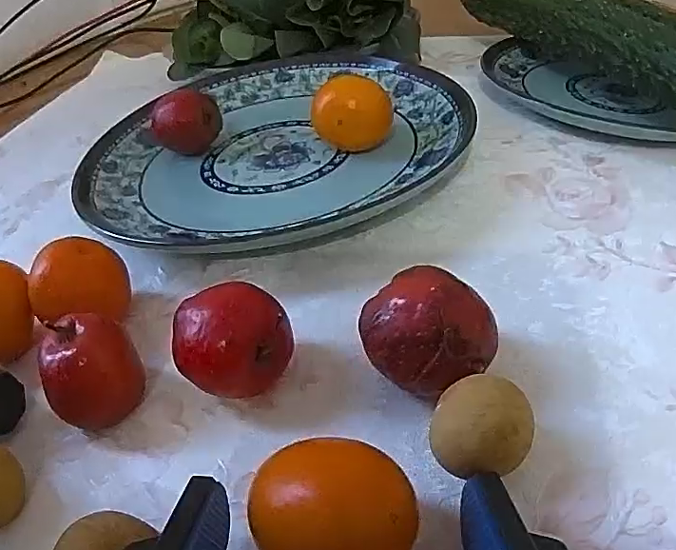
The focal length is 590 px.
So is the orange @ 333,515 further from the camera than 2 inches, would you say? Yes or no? Yes
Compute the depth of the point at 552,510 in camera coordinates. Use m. ~0.119 meters
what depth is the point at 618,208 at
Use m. ~0.203 meters
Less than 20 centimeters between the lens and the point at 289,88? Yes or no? No
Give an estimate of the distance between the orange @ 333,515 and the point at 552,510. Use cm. ~5.6 centimeters
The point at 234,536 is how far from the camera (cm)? ~12.4 centimeters
